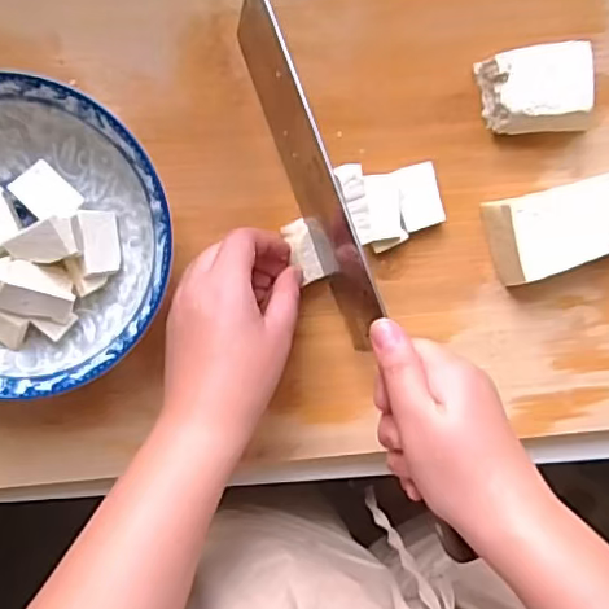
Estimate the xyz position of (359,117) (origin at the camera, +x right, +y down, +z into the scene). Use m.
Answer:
(0.035, -0.118, 0.486)

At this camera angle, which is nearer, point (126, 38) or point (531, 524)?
point (531, 524)

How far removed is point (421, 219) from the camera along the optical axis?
1.572ft

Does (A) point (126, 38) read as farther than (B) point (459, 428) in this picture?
Yes

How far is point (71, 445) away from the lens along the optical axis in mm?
484

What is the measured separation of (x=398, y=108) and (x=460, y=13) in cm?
6.8

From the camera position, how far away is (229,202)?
1.593 ft

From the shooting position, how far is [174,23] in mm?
477

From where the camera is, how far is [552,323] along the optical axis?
49.7cm

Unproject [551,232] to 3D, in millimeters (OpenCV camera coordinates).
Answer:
(155, -43, 466)

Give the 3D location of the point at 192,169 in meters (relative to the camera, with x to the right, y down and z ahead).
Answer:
(-0.073, -0.085, 0.485)

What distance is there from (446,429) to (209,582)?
189 mm

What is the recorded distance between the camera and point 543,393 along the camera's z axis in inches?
19.71

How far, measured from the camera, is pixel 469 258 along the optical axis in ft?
1.617

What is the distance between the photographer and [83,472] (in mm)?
490

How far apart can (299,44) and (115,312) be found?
0.205 meters

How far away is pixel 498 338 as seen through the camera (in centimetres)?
49.6

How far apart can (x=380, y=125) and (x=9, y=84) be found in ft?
0.733

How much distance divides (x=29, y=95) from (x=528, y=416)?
14.74 inches
